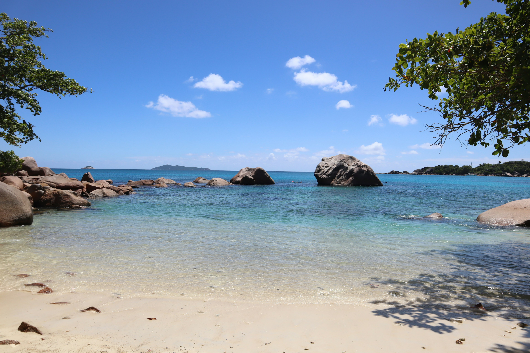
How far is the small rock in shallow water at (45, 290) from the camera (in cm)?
516.4
